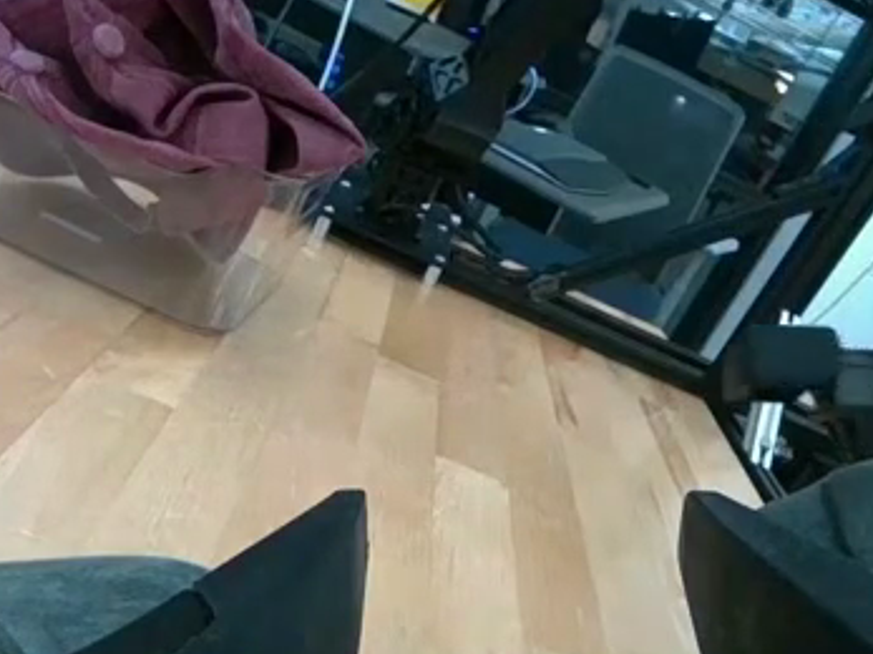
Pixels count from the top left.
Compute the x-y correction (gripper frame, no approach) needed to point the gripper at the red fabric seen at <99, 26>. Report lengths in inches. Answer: 7.5 left, 3.4 up
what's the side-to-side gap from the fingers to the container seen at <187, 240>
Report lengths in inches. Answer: 6.1 left
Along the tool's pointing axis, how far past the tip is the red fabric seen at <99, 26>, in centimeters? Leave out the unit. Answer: 37.8
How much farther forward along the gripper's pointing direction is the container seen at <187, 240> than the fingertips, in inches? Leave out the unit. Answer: 14.9
